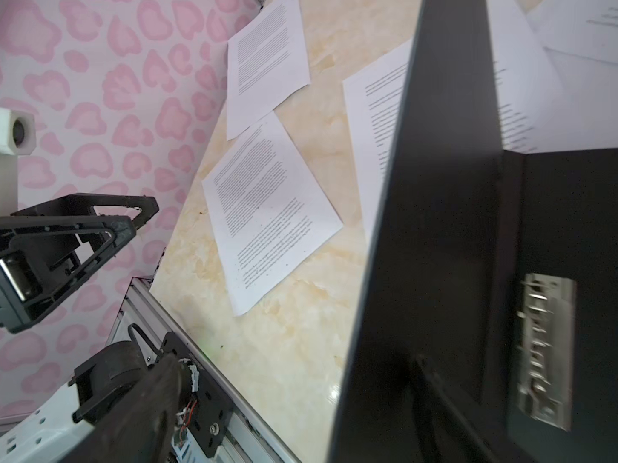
I need the distance from the fingertips to the metal clip. (Unit: cm)
about 23.6 centimetres
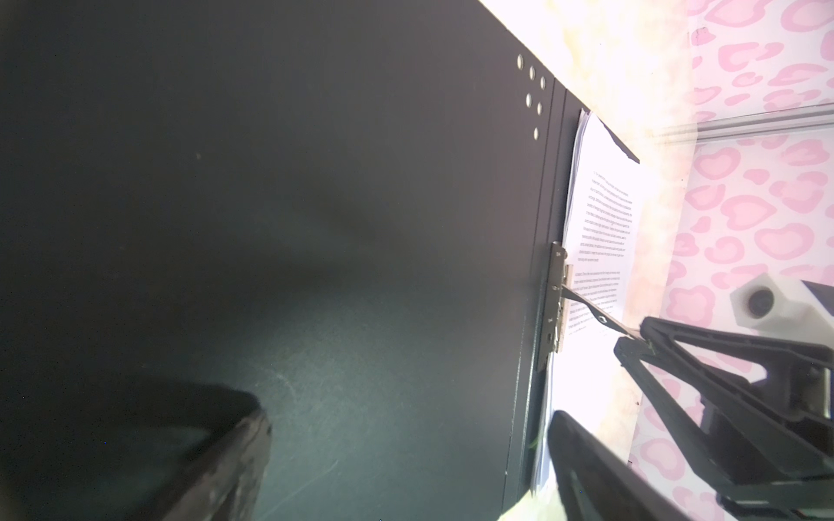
I need the distance from the fingertips to the metal clip at [557, 298]. (Unit: cm)
about 19.0 centimetres
